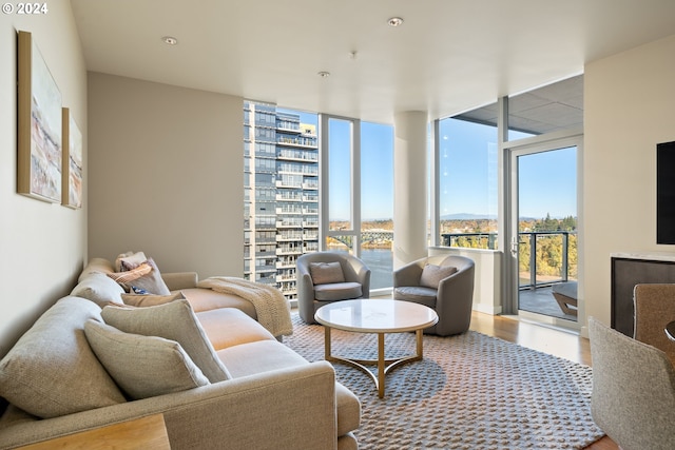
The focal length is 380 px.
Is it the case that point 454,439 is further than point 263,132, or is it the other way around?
point 263,132

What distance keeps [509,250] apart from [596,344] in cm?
370

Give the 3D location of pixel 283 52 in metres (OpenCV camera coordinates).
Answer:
(-0.48, -1.54, 3.42)

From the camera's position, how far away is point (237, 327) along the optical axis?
250 centimetres

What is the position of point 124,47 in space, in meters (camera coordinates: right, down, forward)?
(-1.84, -1.53, 3.31)

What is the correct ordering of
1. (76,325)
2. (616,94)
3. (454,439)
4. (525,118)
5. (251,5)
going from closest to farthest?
(76,325) < (454,439) < (251,5) < (616,94) < (525,118)

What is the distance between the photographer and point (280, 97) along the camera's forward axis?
468cm

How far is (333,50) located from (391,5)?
0.82 m

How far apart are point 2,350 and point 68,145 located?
1.47 m

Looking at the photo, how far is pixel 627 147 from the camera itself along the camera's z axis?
3408mm

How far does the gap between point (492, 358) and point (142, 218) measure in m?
3.67

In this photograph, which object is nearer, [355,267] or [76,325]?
[76,325]

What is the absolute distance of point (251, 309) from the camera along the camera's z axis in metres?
3.31

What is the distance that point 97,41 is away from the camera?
320cm

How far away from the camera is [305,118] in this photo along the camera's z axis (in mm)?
5414

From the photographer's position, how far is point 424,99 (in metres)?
4.84

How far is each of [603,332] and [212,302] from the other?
2.77m

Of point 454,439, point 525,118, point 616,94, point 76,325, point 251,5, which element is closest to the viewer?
point 76,325

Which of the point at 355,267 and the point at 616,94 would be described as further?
the point at 355,267

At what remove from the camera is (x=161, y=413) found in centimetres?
113

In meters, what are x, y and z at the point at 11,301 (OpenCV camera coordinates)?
(-1.17, 0.28, 1.37)

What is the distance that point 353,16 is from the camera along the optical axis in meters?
2.82

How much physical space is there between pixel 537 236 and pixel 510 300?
885 mm
